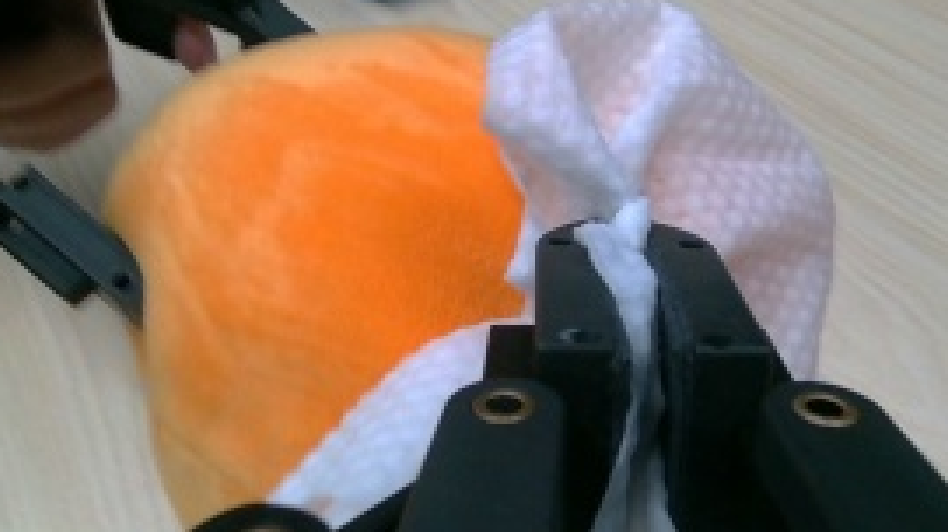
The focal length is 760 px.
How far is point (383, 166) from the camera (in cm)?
12.2
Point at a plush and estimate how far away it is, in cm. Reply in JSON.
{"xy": [313, 204], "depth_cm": 11.6}
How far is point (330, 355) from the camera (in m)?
0.11
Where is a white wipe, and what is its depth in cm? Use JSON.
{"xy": [641, 134], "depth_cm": 12.5}
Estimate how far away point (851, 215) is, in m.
0.25
